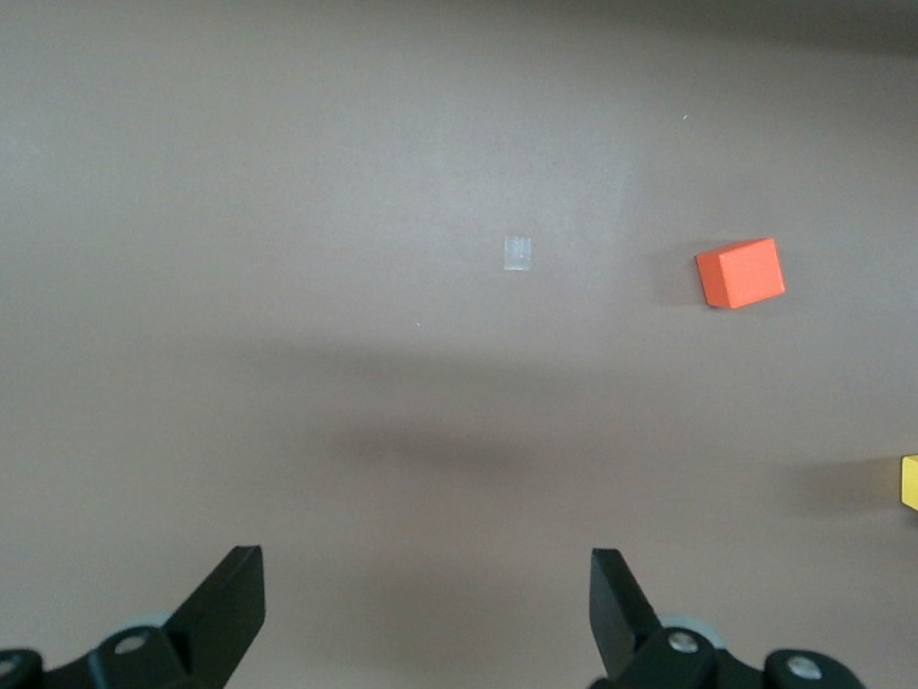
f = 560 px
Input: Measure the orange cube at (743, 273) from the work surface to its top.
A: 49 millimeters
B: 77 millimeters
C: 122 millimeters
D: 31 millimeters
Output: A: 49 millimeters
